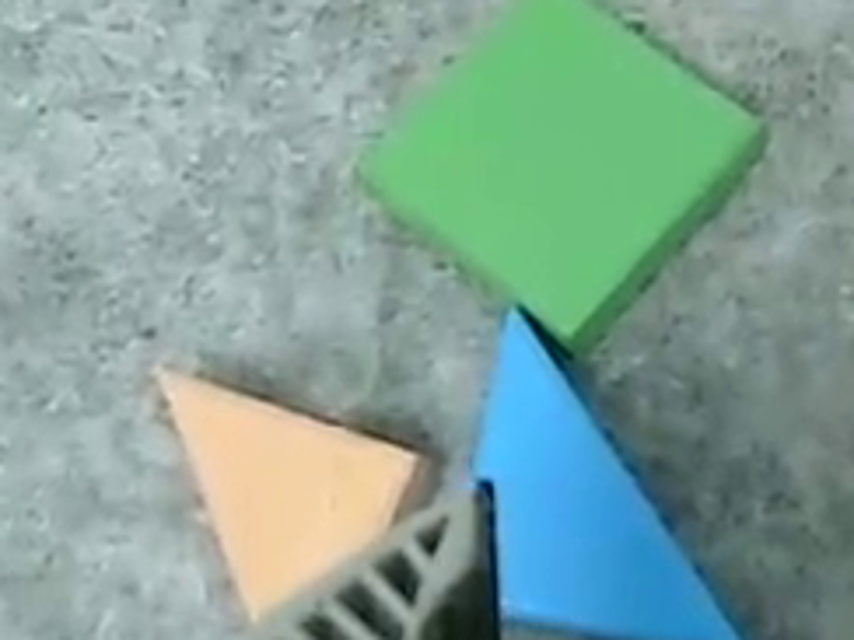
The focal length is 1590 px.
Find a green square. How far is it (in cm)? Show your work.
Pixel: (565, 155)
Edges: (441, 66), (676, 242)
Apparent size = √((676 − 441)² + (242 − 66)²) = 294 px
Physical size ≈ 3.3 cm
Depth = focal length × physical size ÷ apparent size = 1590 × 3.3 ÷ 294 = 17.8 cm
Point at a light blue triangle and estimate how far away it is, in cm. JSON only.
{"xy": [579, 522], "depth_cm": 15.8}
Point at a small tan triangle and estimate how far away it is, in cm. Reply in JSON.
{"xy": [278, 484], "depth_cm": 16.2}
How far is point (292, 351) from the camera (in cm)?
17.6
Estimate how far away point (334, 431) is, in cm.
16.3
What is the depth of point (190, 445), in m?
0.17
